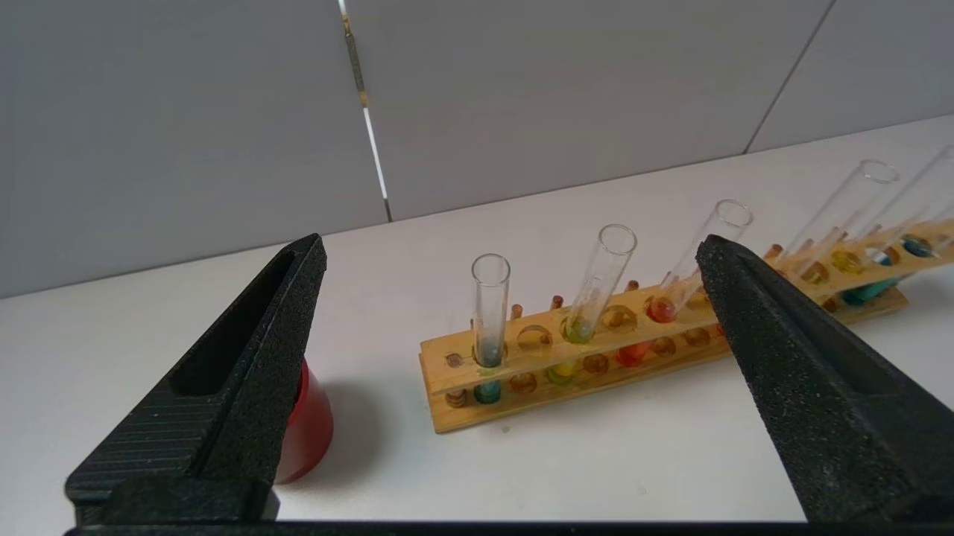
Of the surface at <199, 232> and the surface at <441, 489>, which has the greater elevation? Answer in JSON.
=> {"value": "surface at <199, 232>"}
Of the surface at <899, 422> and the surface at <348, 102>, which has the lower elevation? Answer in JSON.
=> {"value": "surface at <348, 102>"}
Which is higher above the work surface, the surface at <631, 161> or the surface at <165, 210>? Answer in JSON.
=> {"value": "surface at <165, 210>"}
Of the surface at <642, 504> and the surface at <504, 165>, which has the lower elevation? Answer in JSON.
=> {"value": "surface at <642, 504>"}
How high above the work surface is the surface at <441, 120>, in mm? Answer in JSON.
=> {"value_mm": 119}
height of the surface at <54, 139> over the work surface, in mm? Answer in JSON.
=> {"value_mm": 162}
